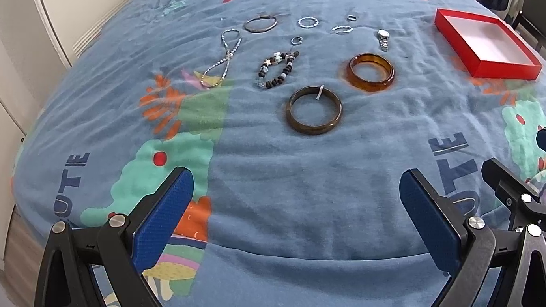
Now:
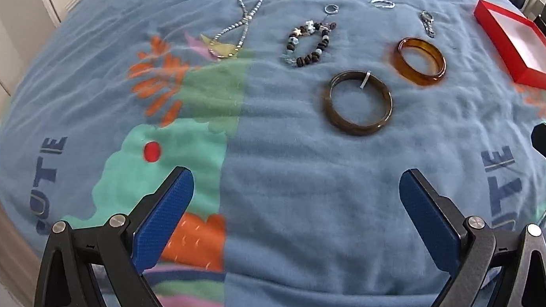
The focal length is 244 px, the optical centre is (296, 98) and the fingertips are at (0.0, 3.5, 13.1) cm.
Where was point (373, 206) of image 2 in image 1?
[322, 185]
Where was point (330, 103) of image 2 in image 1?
[290, 113]
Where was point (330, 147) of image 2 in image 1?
[290, 144]
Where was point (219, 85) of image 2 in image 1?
[207, 107]
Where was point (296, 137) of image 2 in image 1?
[264, 139]
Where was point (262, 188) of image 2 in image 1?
[237, 175]
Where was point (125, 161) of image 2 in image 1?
[139, 167]
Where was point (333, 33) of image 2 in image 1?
[296, 60]
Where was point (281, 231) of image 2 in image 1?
[250, 206]
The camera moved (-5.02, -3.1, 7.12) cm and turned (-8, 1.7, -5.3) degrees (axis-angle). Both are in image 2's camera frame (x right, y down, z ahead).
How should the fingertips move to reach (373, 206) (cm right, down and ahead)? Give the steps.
Match in image 1: (322, 185)
Lens distortion: too large to triangulate
Estimated depth ≈ 18.0 cm
Right of the camera ≈ 6.3 cm
Down from the camera ≈ 8.9 cm
Offset = (right, down, depth) - fingertips = (6.3, 8.9, 18.0) - (0.0, 3.5, 13.1) = (6.3, 5.4, 4.9) cm
Would closing now pinch that exact spot? no
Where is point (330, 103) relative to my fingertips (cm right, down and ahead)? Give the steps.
Match in image 1: (290, 113)
Lens distortion: small
With the camera's turn undone = (290, 113) rotated by (8, -1.7, 5.3) degrees = (283, 78)
Disparity in x = 283 - 330 = -47 px
Pixels from centre = 283 - 296 = -13 px
Depth = (focal length * move right - pixels from centre * move ahead) / disparity = (244 * (-5.02) - (-13) * 7.12) / (-47) = (-1224.88 - (-92.56)) / (-47) = -1132.32 / (-47) = 24.1 cm
Right of the camera = (x - centre x) * depth / focal length = (330 - 296) * 24.1 / 244 = 3.4 cm
Down from the camera = (y - centre y) * depth / focal length = (103 - 98) * 24.1 / 244 = 0.5 cm
Offset = (right, down, depth) - fingertips = (3.4, 0.5, 24.1) - (0.0, 3.5, 13.1) = (3.4, -3.0, 11.0) cm
Would closing now pinch that exact spot? no
